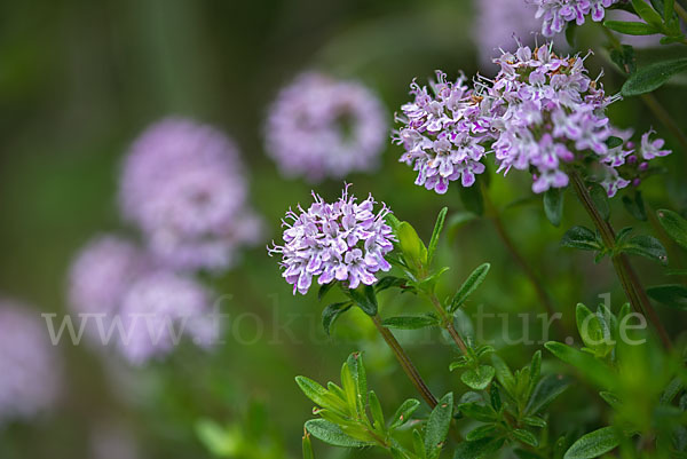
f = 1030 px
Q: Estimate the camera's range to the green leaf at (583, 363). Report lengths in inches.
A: 4.5 inches.
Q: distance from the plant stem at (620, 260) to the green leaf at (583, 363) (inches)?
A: 1.0 inches.
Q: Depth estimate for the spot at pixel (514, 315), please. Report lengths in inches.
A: 7.2 inches.
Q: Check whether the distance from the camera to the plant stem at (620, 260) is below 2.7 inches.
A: No.
